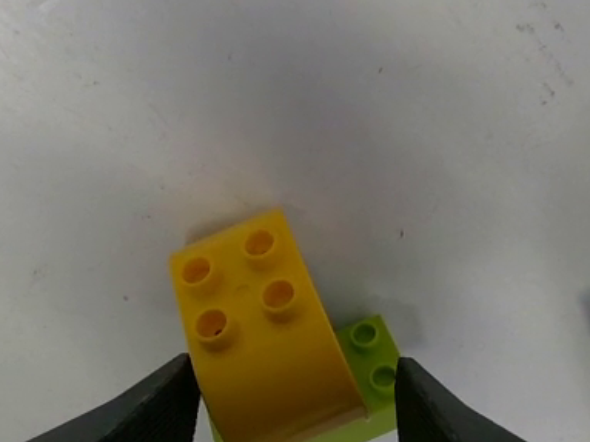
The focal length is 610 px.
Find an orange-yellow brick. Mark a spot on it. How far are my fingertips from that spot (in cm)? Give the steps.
Where the fingertips would meet: at (294, 365), depth ≈ 14.9 cm
Orange-yellow brick: at (270, 367), depth ≈ 13.1 cm
Ahead = object depth - fingertip depth = 13.1 - 14.9 = -1.8 cm
Right of the fingertips ≈ -0.4 cm
Down from the fingertips ≈ -0.2 cm
Total distance = sqrt(ahead^2 + right^2 + down^2) = sqrt((-1.8)^2 + (-0.4)^2 + (-0.2)^2) = 1.9 cm
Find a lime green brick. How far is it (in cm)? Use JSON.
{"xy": [367, 342], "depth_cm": 18.6}
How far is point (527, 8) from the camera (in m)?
0.153
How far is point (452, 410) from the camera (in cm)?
10.7
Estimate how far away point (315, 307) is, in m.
0.134
